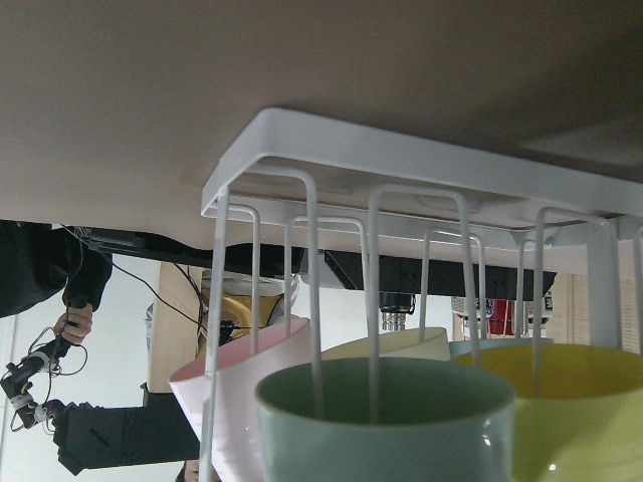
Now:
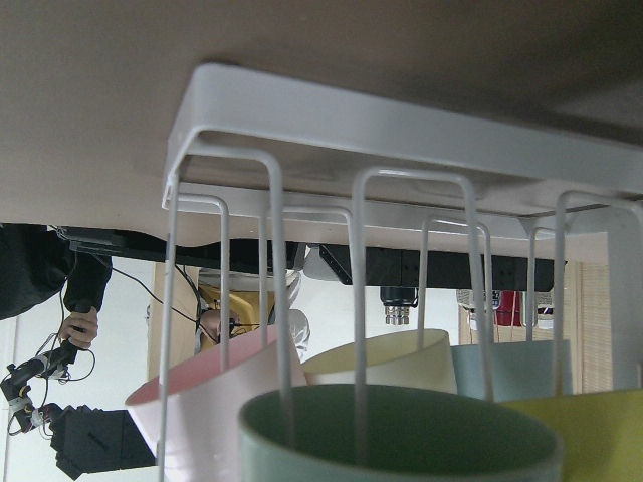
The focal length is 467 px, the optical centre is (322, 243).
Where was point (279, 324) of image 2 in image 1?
[312, 312]
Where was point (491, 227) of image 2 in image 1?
[485, 239]
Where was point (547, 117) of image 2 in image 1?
[530, 152]
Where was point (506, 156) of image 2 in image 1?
[497, 181]
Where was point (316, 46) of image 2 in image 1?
[357, 100]
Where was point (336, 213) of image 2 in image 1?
[349, 222]
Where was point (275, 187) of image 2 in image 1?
[310, 200]
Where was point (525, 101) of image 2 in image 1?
[513, 140]
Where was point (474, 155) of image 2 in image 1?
[472, 180]
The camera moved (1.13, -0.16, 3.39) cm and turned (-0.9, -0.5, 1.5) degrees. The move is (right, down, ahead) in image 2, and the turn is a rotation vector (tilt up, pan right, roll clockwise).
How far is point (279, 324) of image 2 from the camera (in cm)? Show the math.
Match in image 1: (312, 312)
Lens distortion: small
With the camera's turn undone = (312, 312) rotated by (0.9, 0.5, -1.5) degrees = (318, 305)
Parallax in x = 318 - 279 = 39 px
Pixels from centre = 318 - 322 = -4 px
Depth = (focal length * move right - pixels from centre * move ahead) / parallax = (467 * 1.13 - (-4) * 3.39) / 39 = (527.71 - (-13.56)) / 39 = 541.27 / 39 = 13.9 cm
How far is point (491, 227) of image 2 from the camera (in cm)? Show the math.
Match in image 1: (485, 239)
Lens distortion: small
With the camera's turn undone = (485, 239) rotated by (0.9, 0.5, -1.5) degrees = (489, 227)
Parallax in x = 489 - 491 = -2 px, too small to triangulate
Depth by eye ≈ 30.4 cm
